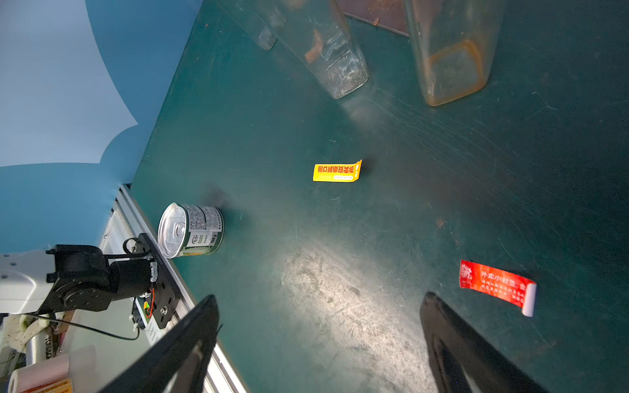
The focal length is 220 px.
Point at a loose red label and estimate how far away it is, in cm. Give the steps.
Pixel: (496, 285)
Edge pixels: (493, 296), (504, 271)
Apparent size = sqrt((504 - 493)^2 + (296 - 271)^2) = 27 px
Real size: about 2.2 cm
Distance from the camera = focal length * real size / apparent size = 220 * 2.2 / 27 = 17.9 cm
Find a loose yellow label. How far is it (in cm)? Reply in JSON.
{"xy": [336, 171], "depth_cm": 27.4}
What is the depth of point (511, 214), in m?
0.18
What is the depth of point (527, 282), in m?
0.17
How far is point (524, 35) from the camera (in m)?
0.20
